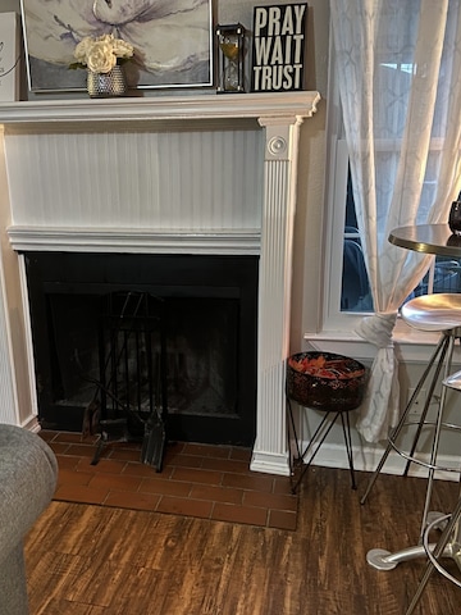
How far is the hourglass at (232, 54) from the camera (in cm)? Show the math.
Edge pixels: (230, 24), (230, 93)
Physical span ≈ 26.3 cm
Span in pixels = 93 - 24 = 69 px
Focal length ≈ 580 px
Depth = focal length × physical span / span in pixels = 580 × 26.3 / 69 = 221.1 cm
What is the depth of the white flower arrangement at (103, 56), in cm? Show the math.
Edge pixels: (74, 53), (133, 53)
Physical span ≈ 23.3 cm
Span in pixels = 133 - 74 = 59 px
Depth = focal length × physical span / span in pixels = 580 × 23.3 / 59 = 229.1 cm
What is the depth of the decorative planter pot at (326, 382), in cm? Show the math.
Edge pixels: (285, 381), (367, 381)
Physical span ≈ 32.4 cm
Span in pixels = 367 - 285 = 82 px
Depth = focal length × physical span / span in pixels = 580 × 32.4 / 82 = 229.2 cm
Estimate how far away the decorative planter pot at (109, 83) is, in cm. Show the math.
Edge pixels: (87, 81), (126, 81)
Physical span ≈ 15.5 cm
Span in pixels = 126 - 87 = 39 px
Depth = focal length × physical span / span in pixels = 580 × 15.5 / 39 = 230.5 cm
